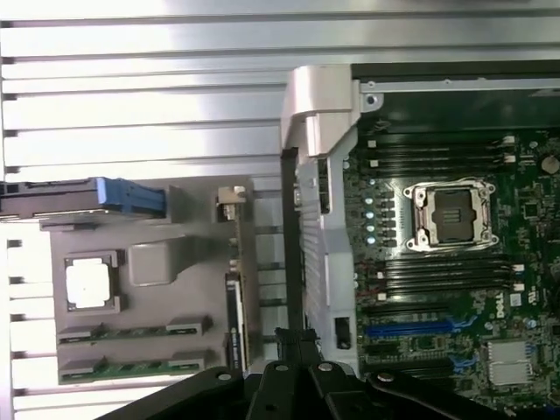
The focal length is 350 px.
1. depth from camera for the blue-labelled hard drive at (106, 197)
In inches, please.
About 8 in.
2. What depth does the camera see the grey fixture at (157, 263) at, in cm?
About 23 cm.
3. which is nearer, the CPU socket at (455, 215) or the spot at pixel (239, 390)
The spot at pixel (239, 390).
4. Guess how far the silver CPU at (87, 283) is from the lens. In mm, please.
About 349 mm.
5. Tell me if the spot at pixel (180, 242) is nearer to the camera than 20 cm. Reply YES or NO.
NO.
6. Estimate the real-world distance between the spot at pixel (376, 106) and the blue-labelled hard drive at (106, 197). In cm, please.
About 18 cm.
